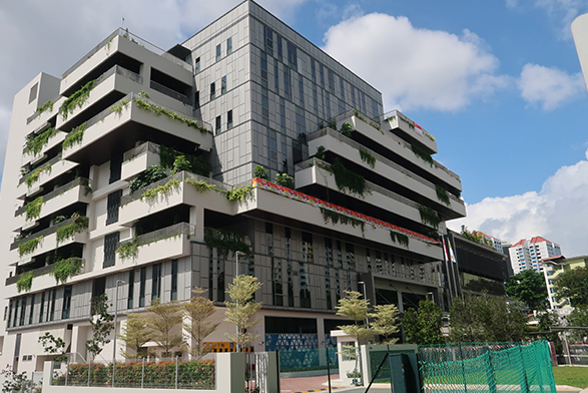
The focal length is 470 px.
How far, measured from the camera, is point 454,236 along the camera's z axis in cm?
7313

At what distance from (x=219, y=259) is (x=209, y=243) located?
1605mm

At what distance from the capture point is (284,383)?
2882cm

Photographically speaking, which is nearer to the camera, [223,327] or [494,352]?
[494,352]

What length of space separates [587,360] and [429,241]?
2474 centimetres

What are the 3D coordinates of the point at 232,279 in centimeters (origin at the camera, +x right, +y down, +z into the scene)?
(-497, 670, 3809)

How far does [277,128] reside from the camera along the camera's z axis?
46258 millimetres

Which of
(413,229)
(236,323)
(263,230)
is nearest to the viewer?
(236,323)

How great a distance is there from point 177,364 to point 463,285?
6294cm

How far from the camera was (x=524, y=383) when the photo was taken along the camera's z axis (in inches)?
307

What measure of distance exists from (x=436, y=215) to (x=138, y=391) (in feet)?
170

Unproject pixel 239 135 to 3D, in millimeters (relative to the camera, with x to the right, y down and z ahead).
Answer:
(-5056, -5655, 43839)

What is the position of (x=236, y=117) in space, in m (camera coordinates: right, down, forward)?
(-5.41, -7.44, 44.46)

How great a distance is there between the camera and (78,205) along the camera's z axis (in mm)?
47514

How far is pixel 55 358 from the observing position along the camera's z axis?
149 feet

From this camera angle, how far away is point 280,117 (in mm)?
47025

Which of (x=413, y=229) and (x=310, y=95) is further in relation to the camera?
(x=413, y=229)

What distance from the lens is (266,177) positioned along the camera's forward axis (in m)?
43.1

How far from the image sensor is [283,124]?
155 ft

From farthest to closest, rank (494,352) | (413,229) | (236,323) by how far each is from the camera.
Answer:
(413,229), (236,323), (494,352)

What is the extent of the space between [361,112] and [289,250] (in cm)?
2186

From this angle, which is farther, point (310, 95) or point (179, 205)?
point (310, 95)

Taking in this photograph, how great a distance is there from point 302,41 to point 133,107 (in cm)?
2208
